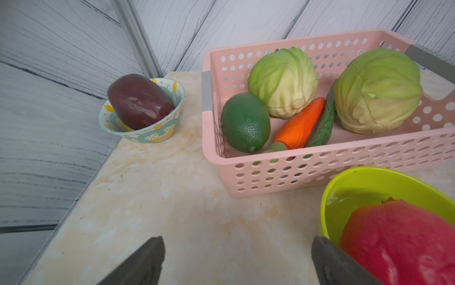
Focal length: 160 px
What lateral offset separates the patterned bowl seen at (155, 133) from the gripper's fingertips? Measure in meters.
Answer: left: 0.099 meters
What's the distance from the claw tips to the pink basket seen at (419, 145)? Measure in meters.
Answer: 0.171 meters
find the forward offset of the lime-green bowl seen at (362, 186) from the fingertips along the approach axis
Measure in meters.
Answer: 0.057 meters
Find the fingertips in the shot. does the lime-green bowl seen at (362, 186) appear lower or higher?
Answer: higher
